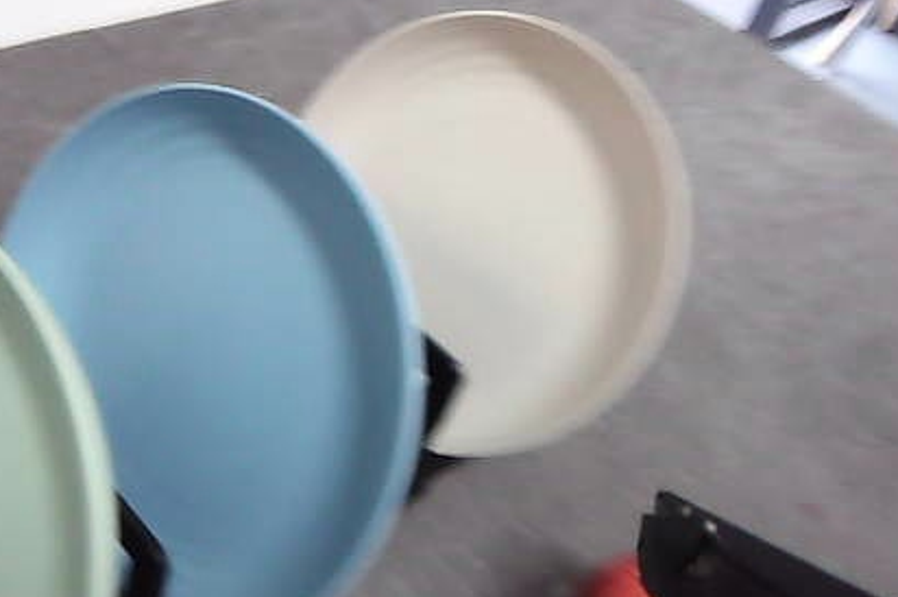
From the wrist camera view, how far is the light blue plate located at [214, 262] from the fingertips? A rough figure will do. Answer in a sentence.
Measured at the fingertips, my distance to the light blue plate located at [214, 262] is 25cm.
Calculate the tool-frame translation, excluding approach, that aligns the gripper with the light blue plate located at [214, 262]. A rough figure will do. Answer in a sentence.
The in-plane displacement from the gripper axis to the light blue plate located at [214, 262] amounts to 4cm left and 4cm down.
